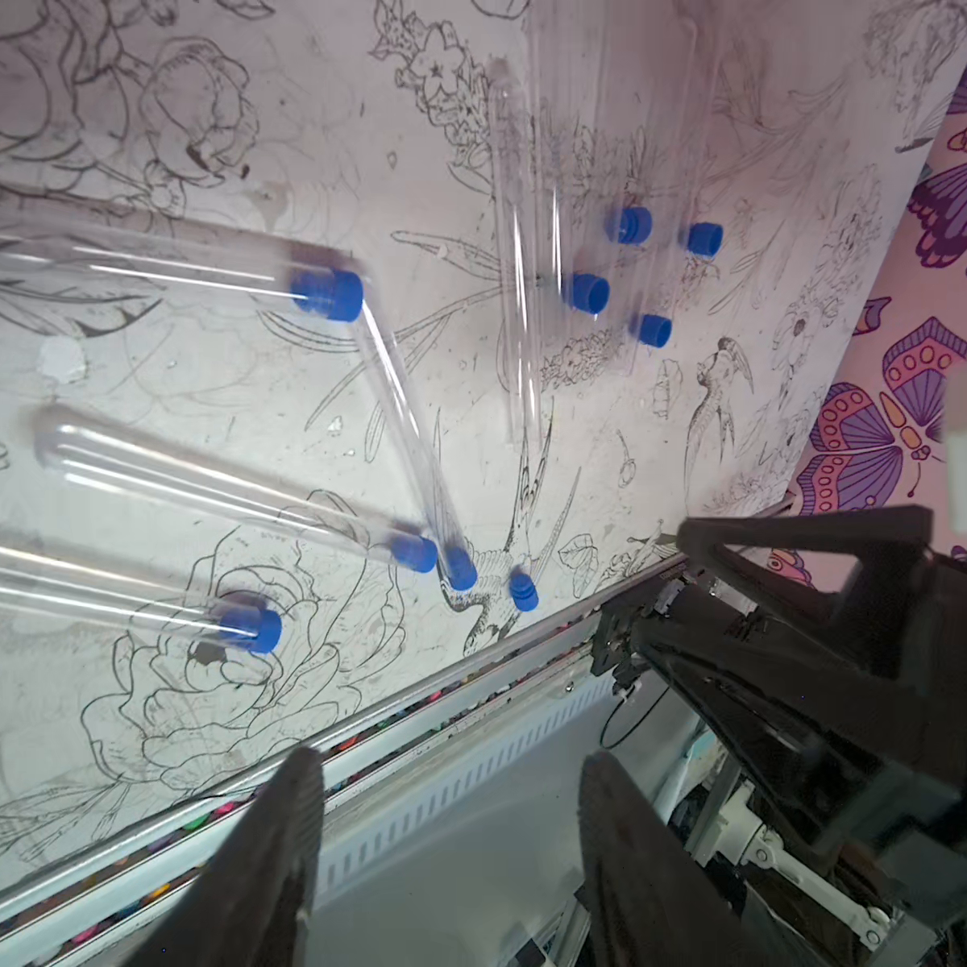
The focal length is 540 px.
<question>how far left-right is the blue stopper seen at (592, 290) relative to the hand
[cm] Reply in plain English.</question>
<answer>Best guess: 6.2 cm to the right.</answer>
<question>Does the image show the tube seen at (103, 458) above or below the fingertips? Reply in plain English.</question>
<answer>The tube seen at (103, 458) appears above the fingertips in the image.</answer>
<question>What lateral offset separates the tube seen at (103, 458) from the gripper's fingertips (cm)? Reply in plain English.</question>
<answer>10.5 cm to the left to line up with the tube seen at (103, 458).</answer>
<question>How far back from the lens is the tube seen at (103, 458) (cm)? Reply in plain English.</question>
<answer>Close to 16.1 cm.</answer>
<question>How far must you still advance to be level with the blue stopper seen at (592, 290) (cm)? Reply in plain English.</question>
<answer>19.2 cm forward.</answer>
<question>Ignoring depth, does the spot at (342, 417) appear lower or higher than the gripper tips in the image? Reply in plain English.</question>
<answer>The spot at (342, 417) is higher in the image.</answer>
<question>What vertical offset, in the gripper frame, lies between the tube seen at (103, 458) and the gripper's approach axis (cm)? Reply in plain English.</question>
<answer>Should be 1.9 cm up.</answer>
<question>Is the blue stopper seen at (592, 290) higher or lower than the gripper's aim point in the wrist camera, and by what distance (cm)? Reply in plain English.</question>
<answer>Offset is 4.7 cm up.</answer>
